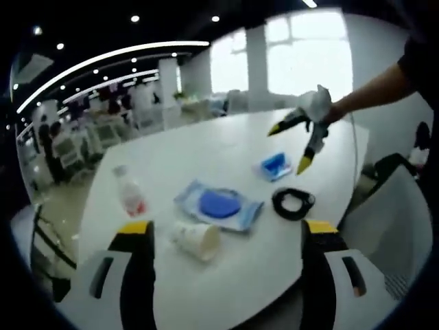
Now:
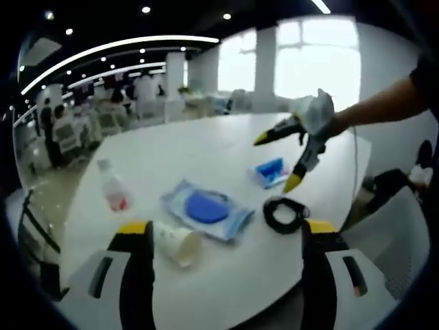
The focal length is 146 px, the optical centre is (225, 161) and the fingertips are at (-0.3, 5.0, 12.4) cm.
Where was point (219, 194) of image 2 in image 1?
[228, 190]
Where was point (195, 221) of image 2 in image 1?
[209, 217]
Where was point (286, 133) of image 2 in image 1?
[294, 123]
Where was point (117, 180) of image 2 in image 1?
[134, 185]
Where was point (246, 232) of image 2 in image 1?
[258, 222]
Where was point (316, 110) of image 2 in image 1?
[318, 101]
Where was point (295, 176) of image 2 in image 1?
[306, 158]
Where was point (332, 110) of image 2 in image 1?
[329, 101]
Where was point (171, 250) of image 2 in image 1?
[193, 245]
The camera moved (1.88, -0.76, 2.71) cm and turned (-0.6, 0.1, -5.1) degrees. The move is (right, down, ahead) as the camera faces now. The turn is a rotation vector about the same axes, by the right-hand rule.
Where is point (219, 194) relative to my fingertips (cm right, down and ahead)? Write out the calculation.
Match in image 1: (228, 190)
Lens distortion: small
Without the rotation = (228, 190) rotated by (0.6, -0.1, 5.1) degrees = (225, 189)
Parallax in x = 225 - 219 = 6 px, too small to triangulate
Estimated depth ≈ 38.2 cm
Right of the camera = (x - centre x) · depth / focal length = (219 - 225) · 38.2 / 146 = -1.6 cm
Down from the camera = (y - centre y) · depth / focal length = (194 - 161) · 38.2 / 146 = 8.6 cm
Offset = (right, down, depth) - fingertips = (-1.6, 8.6, 38.2) - (-0.3, 5.0, 12.4) = (-1.3, 3.6, 25.8) cm
Between the fingers? no
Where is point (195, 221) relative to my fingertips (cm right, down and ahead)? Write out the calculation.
Match in image 1: (209, 217)
Lens distortion: too large to triangulate
Estimated depth ≈ 29.7 cm
Right of the camera ≈ -6.7 cm
Down from the camera ≈ 13.2 cm
Offset = (right, down, depth) - fingertips = (-6.7, 13.2, 29.7) - (-0.3, 5.0, 12.4) = (-6.4, 8.2, 17.3) cm
Between the fingers? no
